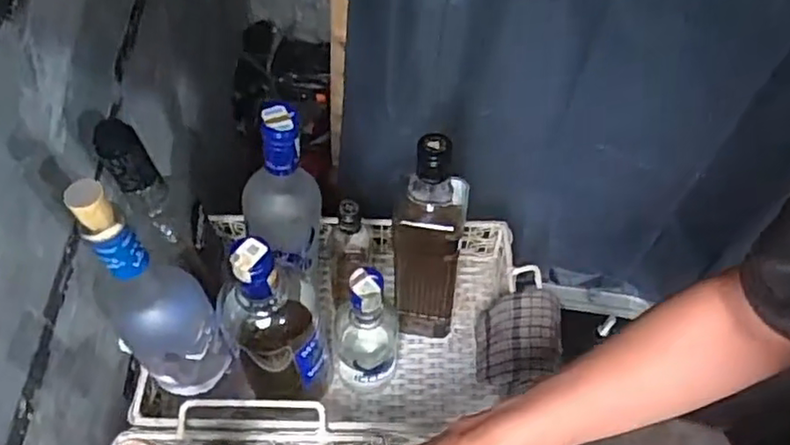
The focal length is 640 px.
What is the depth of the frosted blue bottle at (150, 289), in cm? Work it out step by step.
Endpoints: (86, 178), (196, 396)
Physical size ~ 19.5 cm
Size in the image = sqrt((196 - 86)**2 + (396 - 178)**2) = 244 px
Distance from the camera = focal length * physical size / size in the image = 640 * 19.5 / 244 = 51.1 cm
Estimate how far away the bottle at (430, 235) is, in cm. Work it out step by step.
Endpoints: (442, 133), (413, 334)
Physical size ~ 20.5 cm
Size in the image = sqrt((442 - 413)**2 + (334 - 133)**2) = 203 px
Distance from the camera = focal length * physical size / size in the image = 640 * 20.5 / 203 = 64.6 cm
